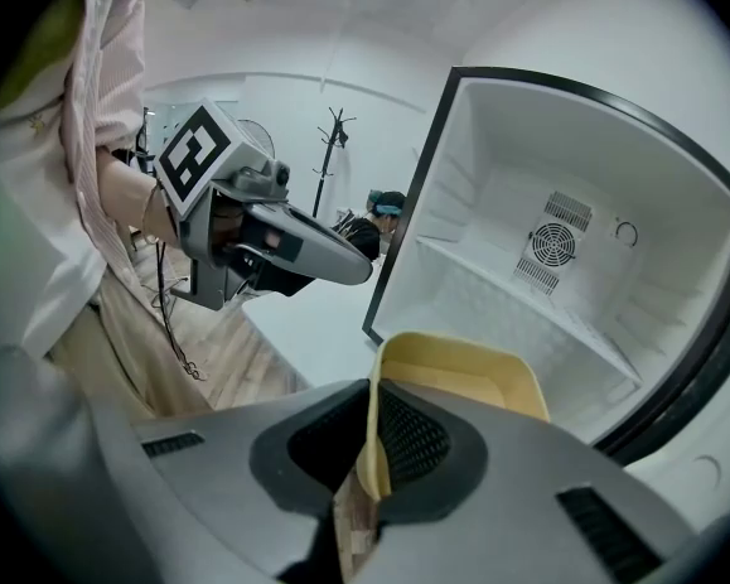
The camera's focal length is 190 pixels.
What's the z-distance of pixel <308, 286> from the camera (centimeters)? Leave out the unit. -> 48.8
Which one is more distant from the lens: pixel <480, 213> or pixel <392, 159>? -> pixel <392, 159>
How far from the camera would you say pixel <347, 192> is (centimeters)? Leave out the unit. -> 221.0
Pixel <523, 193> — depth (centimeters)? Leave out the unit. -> 27.5
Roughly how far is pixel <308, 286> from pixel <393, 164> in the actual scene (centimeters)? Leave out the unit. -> 226.9
